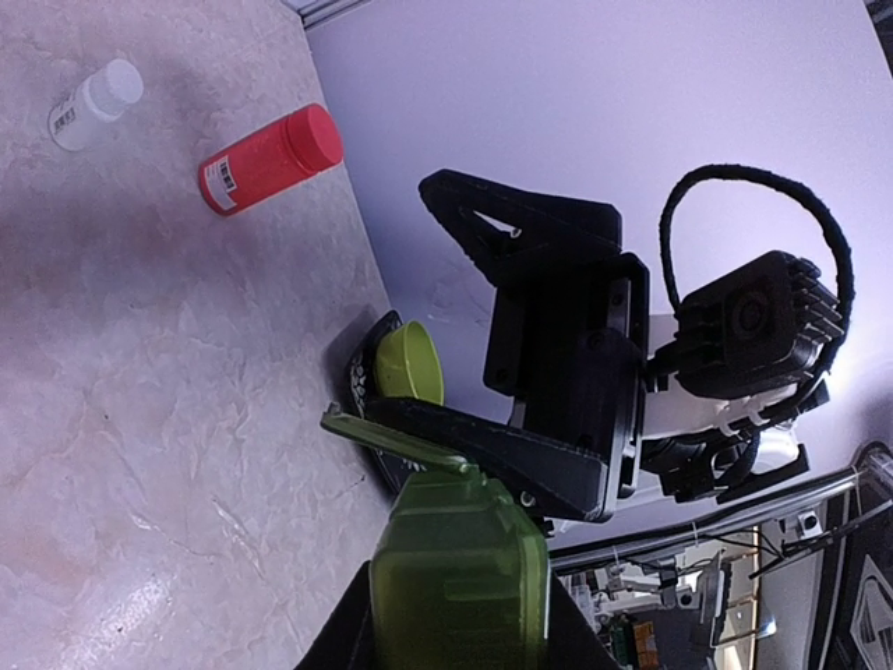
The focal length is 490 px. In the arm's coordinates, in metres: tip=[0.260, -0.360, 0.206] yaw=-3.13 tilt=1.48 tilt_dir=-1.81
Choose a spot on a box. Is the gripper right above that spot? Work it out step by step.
Box: at (461, 566)
Going straight down, the gripper lands at: (33, 584)
Error right in the picture ≈ -0.034 m (as if seen from straight overhead; perspective puts the point's pixel right of the landing spot)
Error up in the picture ≈ -0.012 m (as if seen from straight overhead; perspective puts the point's pixel above the landing spot)
Picture right, in the arm's axes = (cos(yaw), sin(yaw)) = (cos(-3.13), sin(-3.13)) = (-1.000, -0.012)
Picture up, in the arm's axes = (-sin(yaw), cos(yaw)) = (0.012, -1.000)
Move = error right * picture right + error up * picture up = -0.034 * (-1.000, -0.012) + (-0.012) * (0.012, -1.000) = (0.034, 0.012) m
Target = tip + move = (0.260, -0.360) + (0.034, 0.012) = (0.294, -0.348) m
Length of the move = sqrt(0.034^2 + 0.012^2) = 0.036 m
Lined up (within 0.02 m)? 0.036 >= 0.02, so no
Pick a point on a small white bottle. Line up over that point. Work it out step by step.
Small white bottle: at (96, 105)
Going straight down, the gripper lands at: (33, 584)
Error right in the picture ≈ -0.131 m (as if seen from straight overhead; perspective puts the point's pixel right of the landing spot)
Error up in the picture ≈ 0.196 m
Picture right, in the arm's axes = (cos(yaw), sin(yaw)) = (cos(-3.13), sin(-3.13)) = (-1.000, -0.012)
Picture up, in the arm's axes = (-sin(yaw), cos(yaw)) = (0.012, -1.000)
Move = error right * picture right + error up * picture up = -0.131 * (-1.000, -0.012) + 0.196 * (0.012, -1.000) = (0.133, -0.194) m
Target = tip + move = (0.260, -0.360) + (0.133, -0.194) = (0.393, -0.554) m
Length of the move = sqrt(0.133^2 + (-0.194)^2) = 0.235 m
Lined up already (within 0.02 m)? 0.235 >= 0.02, so no
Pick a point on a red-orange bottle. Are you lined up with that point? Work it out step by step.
Red-orange bottle: at (272, 157)
Going straight down, the gripper lands at: (33, 584)
Error right in the picture ≈ -0.033 m (as if seen from straight overhead; perspective puts the point's pixel right of the landing spot)
Error up in the picture ≈ 0.291 m
Picture right, in the arm's axes = (cos(yaw), sin(yaw)) = (cos(-3.13), sin(-3.13)) = (-1.000, -0.012)
Picture up, in the arm's axes = (-sin(yaw), cos(yaw)) = (0.012, -1.000)
Move = error right * picture right + error up * picture up = -0.033 * (-1.000, -0.012) + 0.291 * (0.012, -1.000) = (0.036, -0.291) m
Target = tip + move = (0.260, -0.360) + (0.036, -0.291) = (0.296, -0.651) m
Length of the move = sqrt(0.036^2 + (-0.291)^2) = 0.293 m
Lined up (within 0.02 m)? 0.293 >= 0.02, so no
